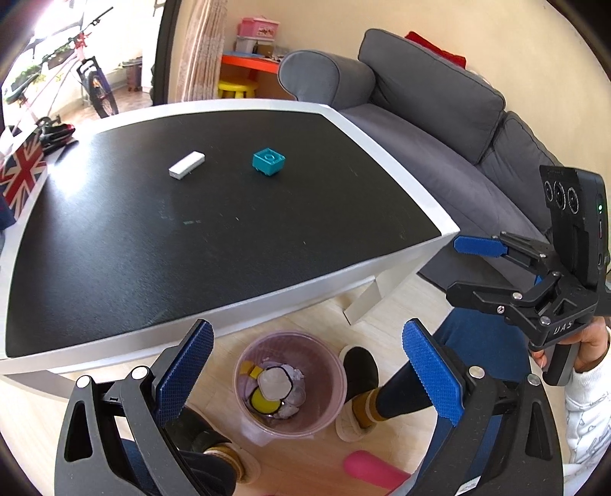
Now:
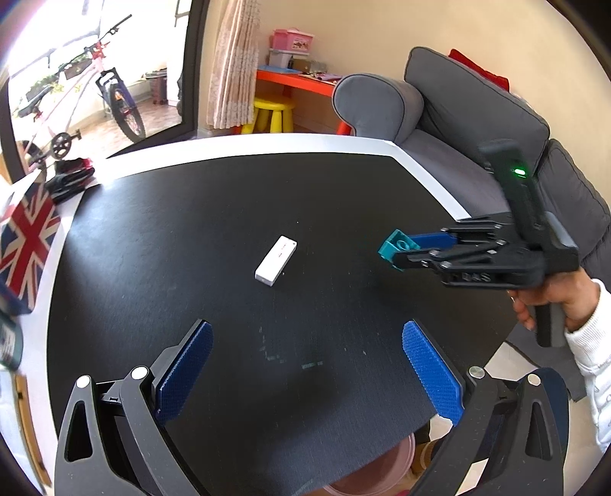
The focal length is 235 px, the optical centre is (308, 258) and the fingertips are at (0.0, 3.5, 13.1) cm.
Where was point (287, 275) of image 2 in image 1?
[192, 174]
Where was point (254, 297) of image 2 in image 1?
[165, 185]
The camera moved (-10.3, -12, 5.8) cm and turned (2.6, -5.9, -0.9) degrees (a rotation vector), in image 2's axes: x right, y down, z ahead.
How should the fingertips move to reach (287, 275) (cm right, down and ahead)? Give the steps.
In image 1: (192, 174)
Lens distortion: too large to triangulate
Estimated depth ≈ 23.5 cm
Right of the camera = (x - centre x) * depth / focal length = (287 - 308) * 23.5 / 235 = -2.1 cm
Down from the camera = (y - centre y) * depth / focal length = (275 - 258) * 23.5 / 235 = 1.7 cm
From the fingertips = (right, down, depth) - fingertips = (-2.1, 1.7, 23.5) - (0.0, 3.5, 13.1) = (-2.1, -1.8, 10.4) cm
Between the fingers? no
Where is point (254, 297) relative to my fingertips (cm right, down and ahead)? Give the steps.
In image 1: (165, 185)
Lens distortion: too large to triangulate
Estimated depth ≈ 21.3 cm
Right of the camera = (x - centre x) * depth / focal length = (254 - 308) * 21.3 / 235 = -4.9 cm
Down from the camera = (y - centre y) * depth / focal length = (297 - 258) * 21.3 / 235 = 3.5 cm
From the fingertips = (right, down, depth) - fingertips = (-4.9, 3.5, 21.3) - (0.0, 3.5, 13.1) = (-4.9, 0.0, 8.2) cm
Between the fingers? no
